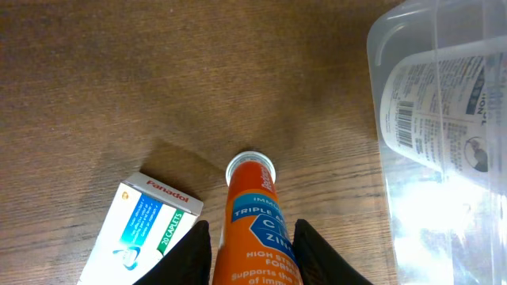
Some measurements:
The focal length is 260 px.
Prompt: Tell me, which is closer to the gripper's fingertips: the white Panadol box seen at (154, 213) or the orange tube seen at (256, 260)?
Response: the orange tube

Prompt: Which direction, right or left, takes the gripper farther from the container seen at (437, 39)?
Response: left

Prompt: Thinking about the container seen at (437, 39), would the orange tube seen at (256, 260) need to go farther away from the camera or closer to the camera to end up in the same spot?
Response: farther

